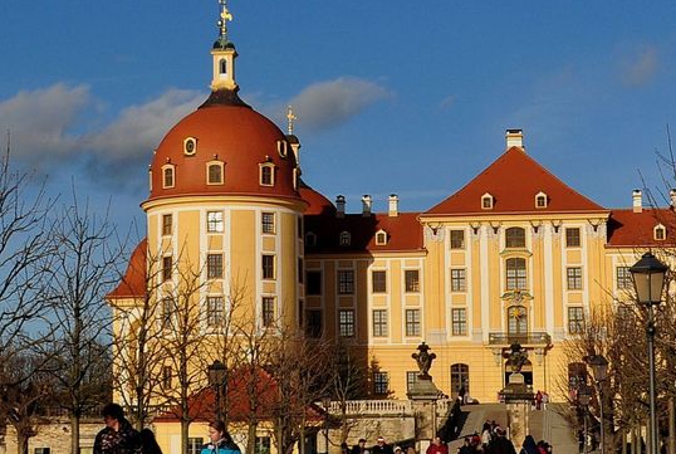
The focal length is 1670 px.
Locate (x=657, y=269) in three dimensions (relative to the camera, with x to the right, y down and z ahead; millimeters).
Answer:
(4057, 539, 21281)

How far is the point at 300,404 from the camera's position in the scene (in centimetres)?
5681

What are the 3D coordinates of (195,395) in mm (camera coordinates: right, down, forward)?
(-4967, 5845, 58864)

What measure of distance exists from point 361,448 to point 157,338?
6.81 meters

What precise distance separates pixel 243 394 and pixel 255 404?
562 cm

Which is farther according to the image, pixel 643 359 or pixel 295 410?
pixel 295 410

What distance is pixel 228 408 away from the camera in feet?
181

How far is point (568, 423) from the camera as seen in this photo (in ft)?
258

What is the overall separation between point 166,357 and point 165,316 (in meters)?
7.99

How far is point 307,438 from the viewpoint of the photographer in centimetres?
7003

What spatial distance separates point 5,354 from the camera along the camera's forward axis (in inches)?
1389

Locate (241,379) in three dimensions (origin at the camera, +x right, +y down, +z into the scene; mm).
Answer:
(-3331, 5252, 58530)

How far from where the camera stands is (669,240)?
31.5 meters

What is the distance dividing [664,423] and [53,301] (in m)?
21.8

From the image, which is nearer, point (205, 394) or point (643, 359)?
point (643, 359)

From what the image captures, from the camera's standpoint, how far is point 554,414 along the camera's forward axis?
79.2 m

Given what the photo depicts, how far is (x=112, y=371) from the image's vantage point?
64251mm

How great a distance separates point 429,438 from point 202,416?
21590 millimetres

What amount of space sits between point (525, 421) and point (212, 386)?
29737mm

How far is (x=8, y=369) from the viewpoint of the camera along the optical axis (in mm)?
53323
